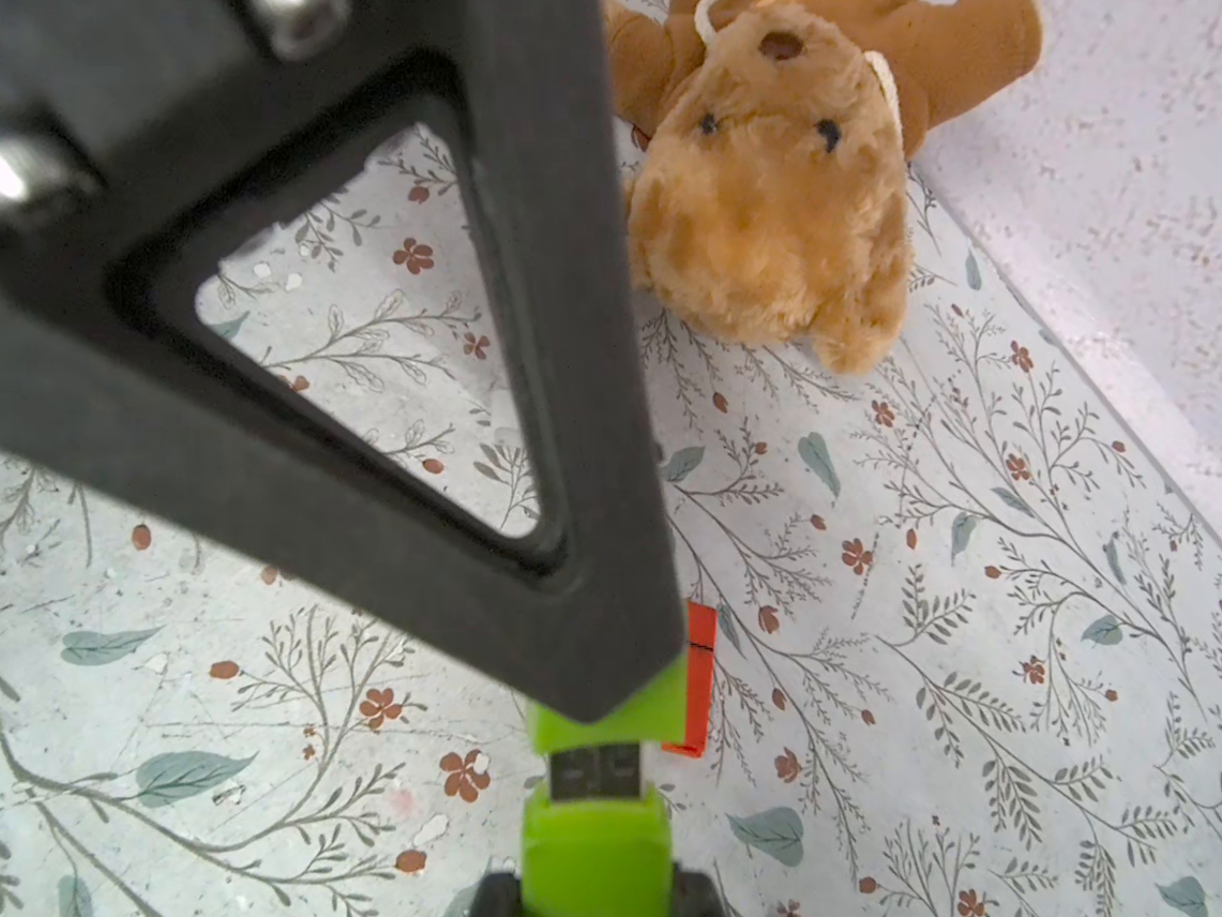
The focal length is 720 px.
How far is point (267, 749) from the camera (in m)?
0.230
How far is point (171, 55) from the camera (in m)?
0.049
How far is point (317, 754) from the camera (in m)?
0.235
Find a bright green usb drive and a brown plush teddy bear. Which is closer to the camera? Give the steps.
Bright green usb drive: pixel (593, 872), depth ≈ 8.6 cm
Brown plush teddy bear: pixel (786, 90), depth ≈ 27.5 cm
Compare the depths: 8.6 < 27.5
Closer to the camera: bright green usb drive
